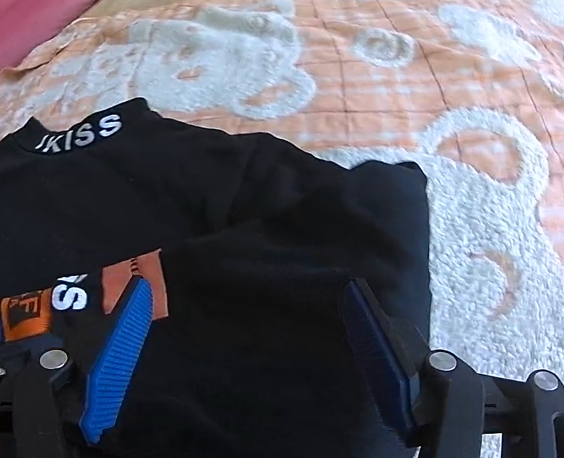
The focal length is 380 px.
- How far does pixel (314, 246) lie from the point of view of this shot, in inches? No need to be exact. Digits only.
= 7
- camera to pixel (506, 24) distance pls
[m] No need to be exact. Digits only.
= 0.32
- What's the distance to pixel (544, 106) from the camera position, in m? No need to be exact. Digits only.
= 0.24
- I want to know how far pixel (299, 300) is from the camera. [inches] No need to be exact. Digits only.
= 6
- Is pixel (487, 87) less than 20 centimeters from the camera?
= No
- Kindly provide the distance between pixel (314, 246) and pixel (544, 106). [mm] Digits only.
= 232
